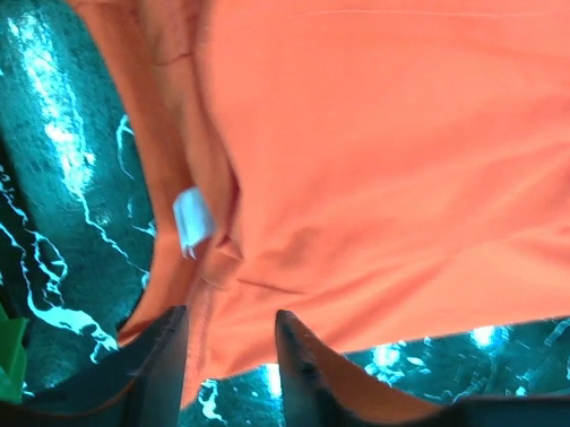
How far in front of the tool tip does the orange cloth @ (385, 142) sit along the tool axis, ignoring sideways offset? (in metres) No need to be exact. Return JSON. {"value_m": 0.07}
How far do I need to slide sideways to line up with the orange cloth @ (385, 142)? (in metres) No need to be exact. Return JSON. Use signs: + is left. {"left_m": -0.06}
